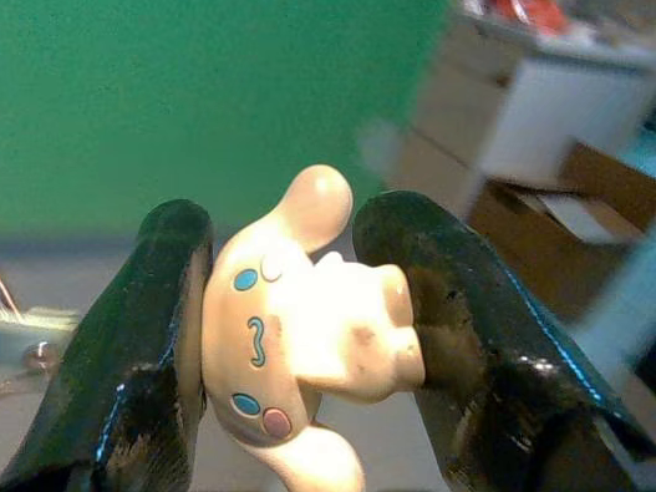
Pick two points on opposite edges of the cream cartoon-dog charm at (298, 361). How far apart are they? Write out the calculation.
Physical size: about 3.6 cm
Endpoints: (227, 430), (397, 269)
Size in pixels = sqrt((397 - 227)^2 + (430 - 269)^2) = 234 px
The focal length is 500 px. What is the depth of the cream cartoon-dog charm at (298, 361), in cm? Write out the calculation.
Depth = focal length * physical size / size in pixels = 500 * 3.6 / 234 = 7.7 cm
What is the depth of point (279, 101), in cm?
37.5
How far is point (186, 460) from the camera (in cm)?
6.7
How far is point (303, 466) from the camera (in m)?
0.08
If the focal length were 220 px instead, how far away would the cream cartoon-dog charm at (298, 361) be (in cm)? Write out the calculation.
Depth = focal length * physical size / size in pixels = 220 * 3.6 / 234 = 3.4 cm
